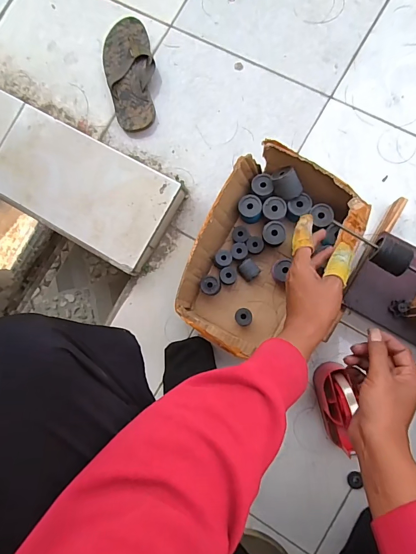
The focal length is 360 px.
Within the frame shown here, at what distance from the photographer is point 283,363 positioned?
15.68 inches

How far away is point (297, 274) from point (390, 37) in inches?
24.61

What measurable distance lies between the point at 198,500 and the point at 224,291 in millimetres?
465

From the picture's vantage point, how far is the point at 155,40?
826 millimetres

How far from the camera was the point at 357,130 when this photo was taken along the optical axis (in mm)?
740

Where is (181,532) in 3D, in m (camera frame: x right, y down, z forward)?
(-0.019, 0.182, 0.258)

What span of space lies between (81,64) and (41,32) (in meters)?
0.146

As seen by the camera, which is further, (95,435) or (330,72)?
(330,72)

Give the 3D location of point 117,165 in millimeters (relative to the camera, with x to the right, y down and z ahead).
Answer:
(-187, -232, 751)

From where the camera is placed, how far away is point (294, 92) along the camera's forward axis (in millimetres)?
774

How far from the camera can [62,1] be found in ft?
2.865

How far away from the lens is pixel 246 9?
2.663ft

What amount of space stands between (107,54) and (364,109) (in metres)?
0.580

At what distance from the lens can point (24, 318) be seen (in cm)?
35.0

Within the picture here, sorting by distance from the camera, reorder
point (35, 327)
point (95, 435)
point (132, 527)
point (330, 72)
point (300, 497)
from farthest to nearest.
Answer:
point (330, 72) → point (300, 497) → point (35, 327) → point (95, 435) → point (132, 527)

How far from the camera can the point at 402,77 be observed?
29.45 inches

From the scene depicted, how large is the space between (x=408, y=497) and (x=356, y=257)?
1.251 ft

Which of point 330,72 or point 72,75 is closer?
point 330,72

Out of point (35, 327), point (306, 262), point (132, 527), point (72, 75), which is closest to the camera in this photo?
point (132, 527)

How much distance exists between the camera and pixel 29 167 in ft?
2.546

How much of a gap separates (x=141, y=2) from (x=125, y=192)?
1.586 feet

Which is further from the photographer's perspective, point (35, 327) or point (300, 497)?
point (300, 497)

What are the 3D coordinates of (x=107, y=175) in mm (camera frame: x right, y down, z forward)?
(-209, -211, 754)
